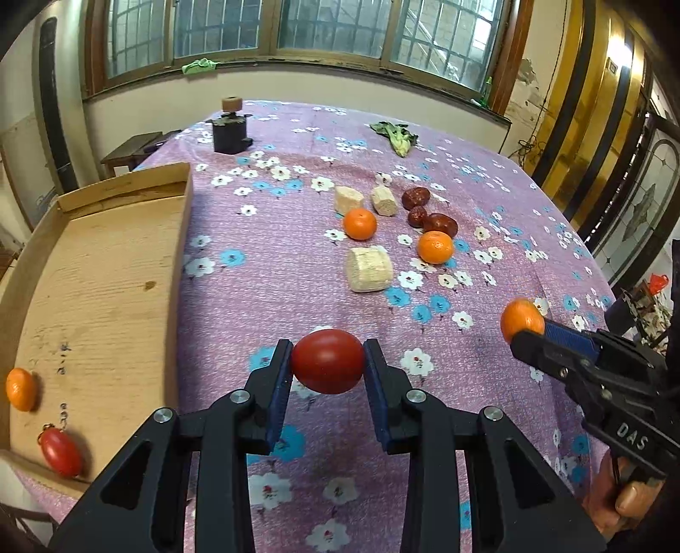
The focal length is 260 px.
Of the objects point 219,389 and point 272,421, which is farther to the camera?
point 219,389

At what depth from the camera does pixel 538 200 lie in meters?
0.467

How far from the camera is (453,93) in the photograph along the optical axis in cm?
104.8

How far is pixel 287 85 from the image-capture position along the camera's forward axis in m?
1.058

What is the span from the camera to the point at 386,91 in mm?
1051

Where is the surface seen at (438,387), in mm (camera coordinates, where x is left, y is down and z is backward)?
(-80, 77, -165)

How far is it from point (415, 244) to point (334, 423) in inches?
7.77

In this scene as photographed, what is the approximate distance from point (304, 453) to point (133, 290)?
0.174 m

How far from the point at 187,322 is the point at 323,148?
1.166 ft

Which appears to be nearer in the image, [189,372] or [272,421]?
[272,421]

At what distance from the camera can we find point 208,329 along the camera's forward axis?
173 millimetres

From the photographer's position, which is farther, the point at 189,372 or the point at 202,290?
the point at 202,290

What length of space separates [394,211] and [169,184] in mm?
260

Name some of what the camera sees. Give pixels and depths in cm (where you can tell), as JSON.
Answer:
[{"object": "green vegetable", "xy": [398, 135], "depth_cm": 46.0}, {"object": "purple flowered tablecloth", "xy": [264, 297], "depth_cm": 19.9}, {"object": "red tomato", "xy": [327, 361], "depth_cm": 10.3}, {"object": "small black holder", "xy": [230, 131], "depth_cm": 33.6}, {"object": "cardboard tray", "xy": [98, 272]}]

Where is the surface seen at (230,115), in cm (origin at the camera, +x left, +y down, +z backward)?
(15.5, -26.3, -34.1)

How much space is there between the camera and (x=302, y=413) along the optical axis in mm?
144

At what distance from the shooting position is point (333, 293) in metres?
0.209

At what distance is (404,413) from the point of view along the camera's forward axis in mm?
74
